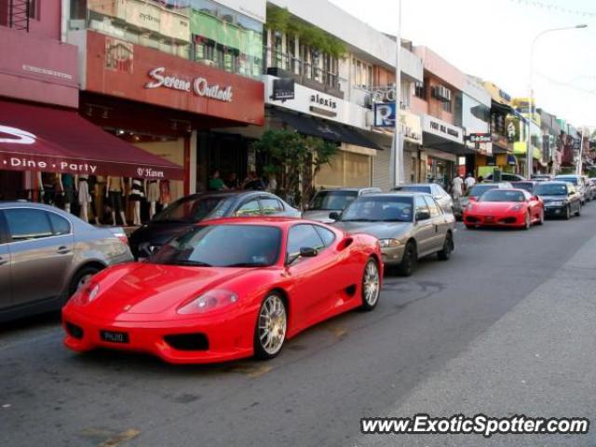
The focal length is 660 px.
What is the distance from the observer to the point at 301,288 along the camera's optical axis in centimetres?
655

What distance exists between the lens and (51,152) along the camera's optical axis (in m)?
11.6

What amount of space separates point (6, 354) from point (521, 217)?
651 inches

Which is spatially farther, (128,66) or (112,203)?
(112,203)

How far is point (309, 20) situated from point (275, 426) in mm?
21044

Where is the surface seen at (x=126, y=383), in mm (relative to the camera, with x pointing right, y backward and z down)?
(-1378, -5289, 1281)

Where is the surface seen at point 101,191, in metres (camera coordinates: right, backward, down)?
(-5.49, -18.48, -0.90)

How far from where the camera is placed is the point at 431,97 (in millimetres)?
39156

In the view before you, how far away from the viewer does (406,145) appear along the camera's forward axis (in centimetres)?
3831

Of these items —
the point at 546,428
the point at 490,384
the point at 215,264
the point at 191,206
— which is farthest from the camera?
the point at 191,206

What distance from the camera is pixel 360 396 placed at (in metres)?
5.02

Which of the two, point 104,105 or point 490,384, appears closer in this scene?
point 490,384

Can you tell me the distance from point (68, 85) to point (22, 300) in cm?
826

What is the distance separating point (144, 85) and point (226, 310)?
1153 centimetres

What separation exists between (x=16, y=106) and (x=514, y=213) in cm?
1394

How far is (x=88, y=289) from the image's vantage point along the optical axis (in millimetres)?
6141

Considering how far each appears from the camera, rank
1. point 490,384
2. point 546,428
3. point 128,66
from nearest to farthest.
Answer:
point 546,428 < point 490,384 < point 128,66

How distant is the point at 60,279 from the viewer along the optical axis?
7.64 meters

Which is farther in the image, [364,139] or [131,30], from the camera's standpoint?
[364,139]

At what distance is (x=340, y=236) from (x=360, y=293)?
0.75m

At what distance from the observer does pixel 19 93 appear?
43.5 feet

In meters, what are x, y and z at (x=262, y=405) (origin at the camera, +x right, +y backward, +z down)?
(-0.26, -4.80, 1.33)

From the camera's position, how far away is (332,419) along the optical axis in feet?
14.9
